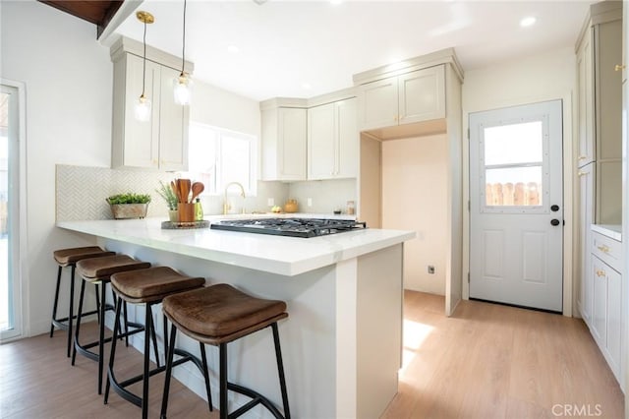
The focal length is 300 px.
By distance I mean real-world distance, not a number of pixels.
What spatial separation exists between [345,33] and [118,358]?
314 cm

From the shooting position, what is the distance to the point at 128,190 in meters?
2.99

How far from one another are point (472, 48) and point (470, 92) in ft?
1.98

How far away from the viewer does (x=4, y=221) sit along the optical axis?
240 cm

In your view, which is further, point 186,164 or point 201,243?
point 186,164

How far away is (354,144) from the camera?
389 centimetres

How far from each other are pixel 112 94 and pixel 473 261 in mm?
4158

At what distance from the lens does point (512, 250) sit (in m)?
3.18

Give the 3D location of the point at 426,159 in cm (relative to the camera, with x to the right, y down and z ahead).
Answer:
(139, -62, 371)

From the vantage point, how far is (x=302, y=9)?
7.63 ft

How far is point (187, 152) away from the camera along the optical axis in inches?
128

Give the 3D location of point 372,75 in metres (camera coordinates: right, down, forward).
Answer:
(0.66, -1.50, 3.35)

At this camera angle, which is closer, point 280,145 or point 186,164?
point 186,164

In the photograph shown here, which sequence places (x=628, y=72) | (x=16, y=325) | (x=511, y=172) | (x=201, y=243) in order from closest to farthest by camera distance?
1. (x=201, y=243)
2. (x=628, y=72)
3. (x=16, y=325)
4. (x=511, y=172)

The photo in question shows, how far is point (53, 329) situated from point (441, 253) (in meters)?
3.91

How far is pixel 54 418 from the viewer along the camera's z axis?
153 centimetres

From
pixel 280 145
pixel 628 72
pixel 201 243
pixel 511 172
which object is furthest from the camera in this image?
pixel 280 145

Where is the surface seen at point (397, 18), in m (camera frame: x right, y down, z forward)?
(0.68, -1.56, 2.43)

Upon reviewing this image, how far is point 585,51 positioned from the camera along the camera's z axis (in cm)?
253

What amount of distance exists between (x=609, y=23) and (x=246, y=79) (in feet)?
11.0

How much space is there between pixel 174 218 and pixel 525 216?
10.9ft

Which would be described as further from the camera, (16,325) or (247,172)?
(247,172)

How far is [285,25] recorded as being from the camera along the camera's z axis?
2.53 m
